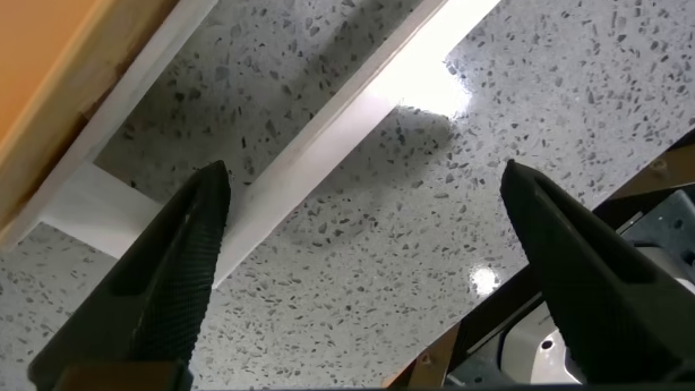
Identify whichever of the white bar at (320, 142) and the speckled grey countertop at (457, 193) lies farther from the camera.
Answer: The farther one is the speckled grey countertop.
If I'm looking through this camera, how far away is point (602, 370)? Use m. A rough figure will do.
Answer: Depth: 0.08 m.
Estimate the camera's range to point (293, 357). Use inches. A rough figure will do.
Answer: About 7 in from the camera.
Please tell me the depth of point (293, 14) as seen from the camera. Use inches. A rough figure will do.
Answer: Point (293, 14) sits about 5 in away.
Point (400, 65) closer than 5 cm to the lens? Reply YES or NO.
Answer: NO
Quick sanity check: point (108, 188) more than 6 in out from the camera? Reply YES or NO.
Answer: NO
